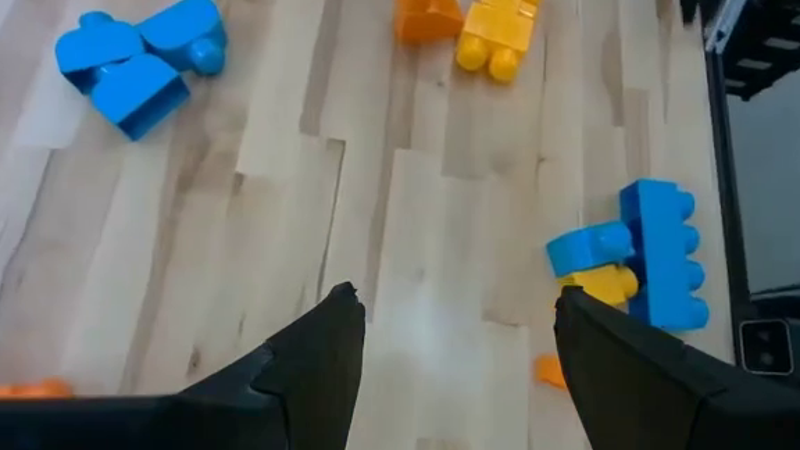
If someone looked at this image through the back of the sheet, on which side of the orange block at (427, 7) would they see the blue block at (184, 32), left or right? right
Name the side of the orange block at (427, 7) where the blue block at (184, 32) isn't, right or left. right
